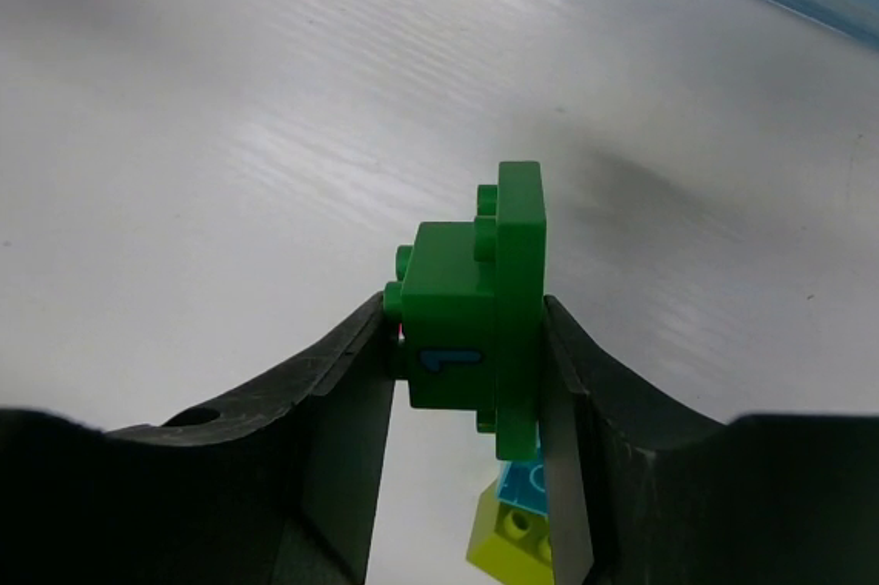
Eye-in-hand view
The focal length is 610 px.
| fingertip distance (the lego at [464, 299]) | 28 millimeters. |
